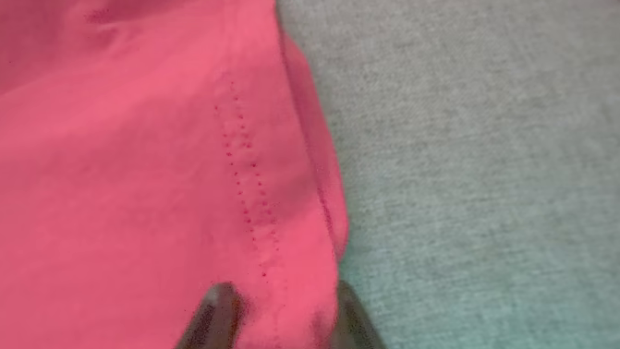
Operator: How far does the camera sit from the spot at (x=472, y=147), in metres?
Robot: 0.116 m
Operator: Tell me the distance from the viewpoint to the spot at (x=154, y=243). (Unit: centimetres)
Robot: 10.3 cm
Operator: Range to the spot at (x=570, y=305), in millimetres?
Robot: 92 mm
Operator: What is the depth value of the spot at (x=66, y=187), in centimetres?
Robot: 11.2 cm
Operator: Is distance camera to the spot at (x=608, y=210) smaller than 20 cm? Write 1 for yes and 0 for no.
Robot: 1
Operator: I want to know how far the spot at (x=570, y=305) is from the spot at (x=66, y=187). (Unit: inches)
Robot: 4.6 in
